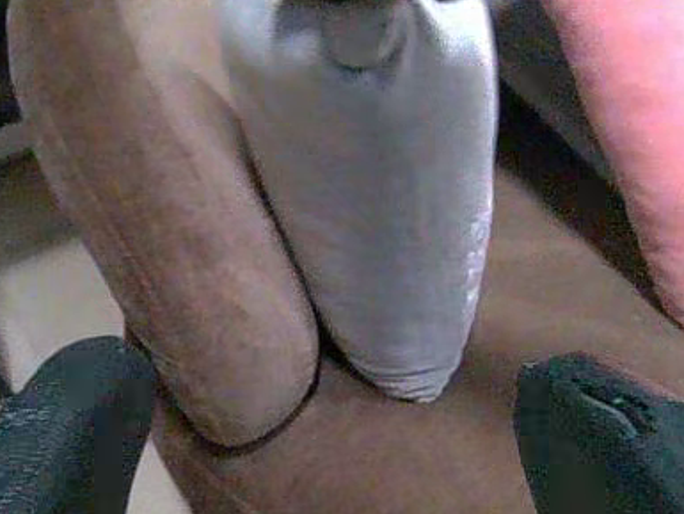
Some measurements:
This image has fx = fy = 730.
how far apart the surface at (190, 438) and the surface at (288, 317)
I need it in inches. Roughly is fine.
6 in
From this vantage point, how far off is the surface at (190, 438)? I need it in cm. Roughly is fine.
60 cm
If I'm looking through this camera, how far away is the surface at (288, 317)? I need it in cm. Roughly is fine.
52 cm
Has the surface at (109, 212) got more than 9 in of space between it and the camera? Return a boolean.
true
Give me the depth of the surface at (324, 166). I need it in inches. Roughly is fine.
17 in
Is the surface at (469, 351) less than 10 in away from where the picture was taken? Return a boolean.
false
